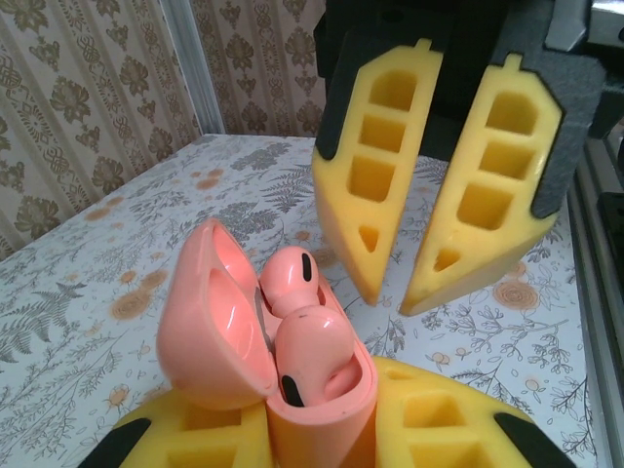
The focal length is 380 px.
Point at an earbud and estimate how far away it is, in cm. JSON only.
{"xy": [289, 277], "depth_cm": 9.5}
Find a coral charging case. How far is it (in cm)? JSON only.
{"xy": [230, 355], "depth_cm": 5.7}
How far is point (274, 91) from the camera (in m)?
0.799
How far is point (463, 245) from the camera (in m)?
0.087
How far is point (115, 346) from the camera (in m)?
0.374
